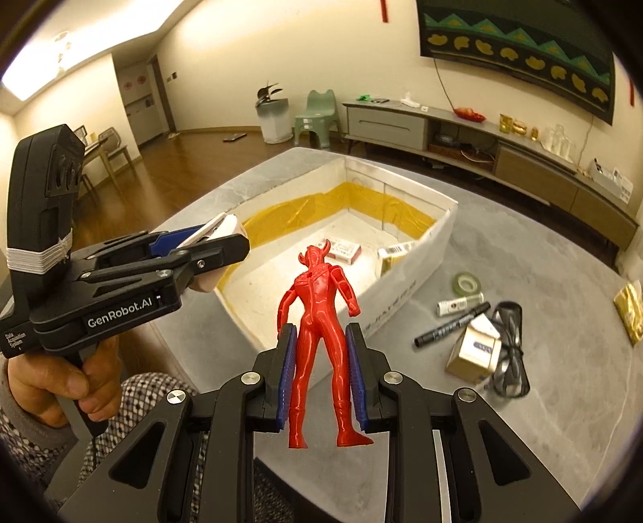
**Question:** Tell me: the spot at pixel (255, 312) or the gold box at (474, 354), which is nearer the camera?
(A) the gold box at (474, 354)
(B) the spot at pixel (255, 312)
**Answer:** (A)

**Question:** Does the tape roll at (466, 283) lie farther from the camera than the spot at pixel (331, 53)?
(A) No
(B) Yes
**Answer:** (A)

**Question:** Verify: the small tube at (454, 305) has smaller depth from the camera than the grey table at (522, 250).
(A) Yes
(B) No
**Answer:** (A)

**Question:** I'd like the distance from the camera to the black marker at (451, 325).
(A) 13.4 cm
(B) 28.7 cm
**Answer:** (B)

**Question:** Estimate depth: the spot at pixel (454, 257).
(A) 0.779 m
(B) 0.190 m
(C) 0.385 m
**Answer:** (C)

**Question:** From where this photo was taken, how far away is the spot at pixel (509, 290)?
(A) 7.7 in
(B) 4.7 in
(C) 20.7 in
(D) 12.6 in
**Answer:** (D)

